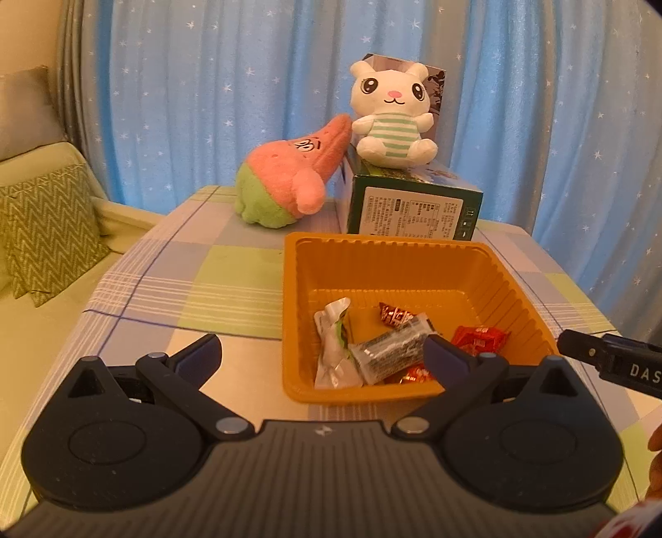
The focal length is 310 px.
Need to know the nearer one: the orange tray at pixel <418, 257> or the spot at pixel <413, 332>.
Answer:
The spot at pixel <413, 332>.
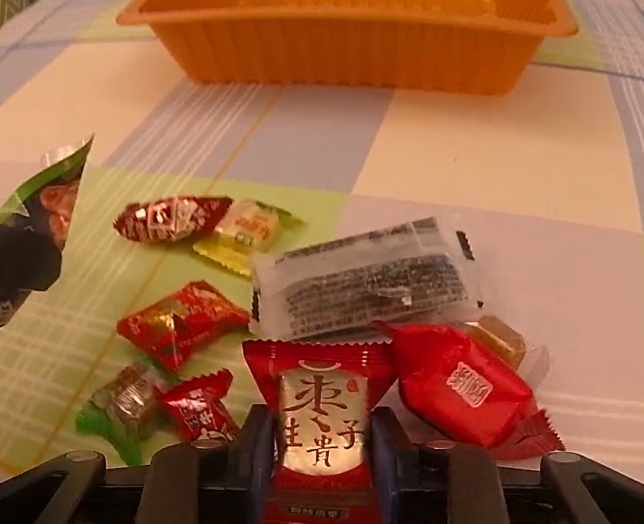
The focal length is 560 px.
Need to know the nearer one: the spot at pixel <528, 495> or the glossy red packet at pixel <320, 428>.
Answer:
The spot at pixel <528, 495>.
